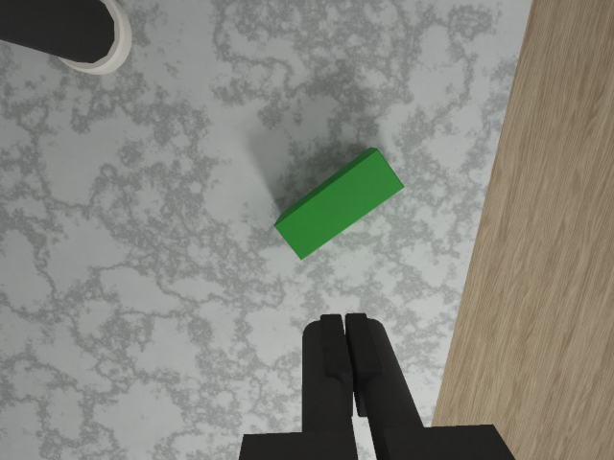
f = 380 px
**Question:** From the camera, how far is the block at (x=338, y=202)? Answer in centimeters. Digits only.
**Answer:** 39.9

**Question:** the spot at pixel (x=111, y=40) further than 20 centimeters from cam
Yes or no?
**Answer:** Yes.

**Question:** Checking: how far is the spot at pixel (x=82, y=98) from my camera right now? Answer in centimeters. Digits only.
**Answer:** 45.4

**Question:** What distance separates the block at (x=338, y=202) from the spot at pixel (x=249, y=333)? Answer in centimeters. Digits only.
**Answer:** 23.2

